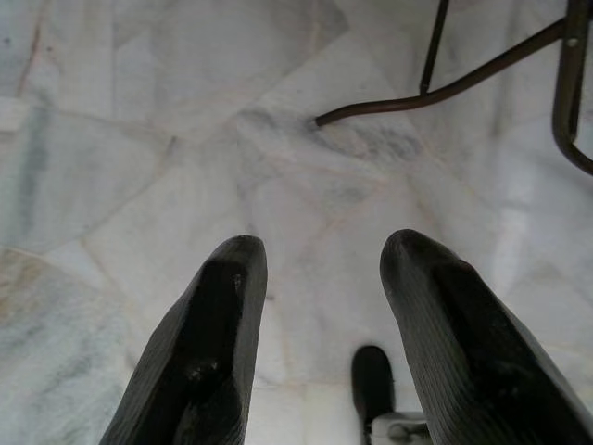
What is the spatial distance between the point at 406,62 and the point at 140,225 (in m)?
0.69

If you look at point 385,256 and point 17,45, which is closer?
point 385,256

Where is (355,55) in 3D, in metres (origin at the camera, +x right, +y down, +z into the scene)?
(0.133, -0.386, 0.861)

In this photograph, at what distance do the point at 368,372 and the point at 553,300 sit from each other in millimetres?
369

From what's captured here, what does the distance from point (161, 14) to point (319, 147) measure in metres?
0.53

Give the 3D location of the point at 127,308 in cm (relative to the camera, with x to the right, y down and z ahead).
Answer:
(-32.9, 16.6, 72.4)

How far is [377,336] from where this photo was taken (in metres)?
0.68

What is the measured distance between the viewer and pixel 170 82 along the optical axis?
2.828 feet

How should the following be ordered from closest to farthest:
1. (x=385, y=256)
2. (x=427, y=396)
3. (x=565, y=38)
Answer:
(x=427, y=396) → (x=385, y=256) → (x=565, y=38)

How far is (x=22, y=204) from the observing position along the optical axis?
819 millimetres

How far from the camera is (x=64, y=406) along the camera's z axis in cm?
67.9

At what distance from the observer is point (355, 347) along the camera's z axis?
0.67 meters

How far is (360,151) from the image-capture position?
791 millimetres

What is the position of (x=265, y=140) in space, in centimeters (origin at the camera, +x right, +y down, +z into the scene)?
(-7.0, -17.7, 81.2)

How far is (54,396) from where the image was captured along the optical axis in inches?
26.94

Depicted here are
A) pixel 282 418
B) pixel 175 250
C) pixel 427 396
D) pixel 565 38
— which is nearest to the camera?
pixel 427 396

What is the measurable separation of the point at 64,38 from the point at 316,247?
2.625ft

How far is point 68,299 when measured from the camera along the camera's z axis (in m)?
0.73

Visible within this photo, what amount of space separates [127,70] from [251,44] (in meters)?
0.30

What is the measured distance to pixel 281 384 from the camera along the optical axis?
0.66 metres

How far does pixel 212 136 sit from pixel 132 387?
0.81 meters

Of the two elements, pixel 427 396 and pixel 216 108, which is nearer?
pixel 427 396

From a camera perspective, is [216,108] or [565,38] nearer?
[565,38]
